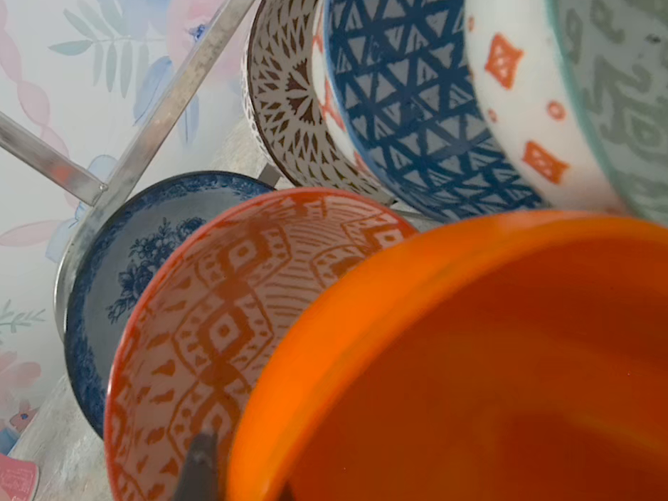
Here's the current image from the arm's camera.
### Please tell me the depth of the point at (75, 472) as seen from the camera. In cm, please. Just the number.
41.2

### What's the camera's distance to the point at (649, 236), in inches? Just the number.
3.5

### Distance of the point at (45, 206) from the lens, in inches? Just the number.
20.2

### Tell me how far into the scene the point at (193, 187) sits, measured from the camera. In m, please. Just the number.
0.197

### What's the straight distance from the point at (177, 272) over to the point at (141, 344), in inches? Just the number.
0.8

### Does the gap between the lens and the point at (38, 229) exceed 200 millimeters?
Yep.

